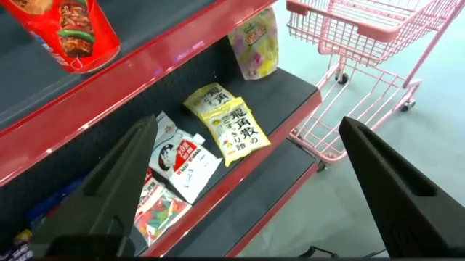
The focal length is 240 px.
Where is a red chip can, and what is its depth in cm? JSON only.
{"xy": [67, 24], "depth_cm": 21.2}
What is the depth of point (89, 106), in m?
0.252
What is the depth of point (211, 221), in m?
0.949
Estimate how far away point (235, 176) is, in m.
0.635
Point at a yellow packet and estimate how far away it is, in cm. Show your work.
Location: (240, 137)
Edge pixels: (215, 141), (254, 119)
Apparent size = sqrt((254 - 215)**2 + (141 - 119)**2) = 45 px
True size ~ 12.7 cm
Distance = focal length * true size / apparent size = 240 * 12.7 / 45 = 67.7 cm
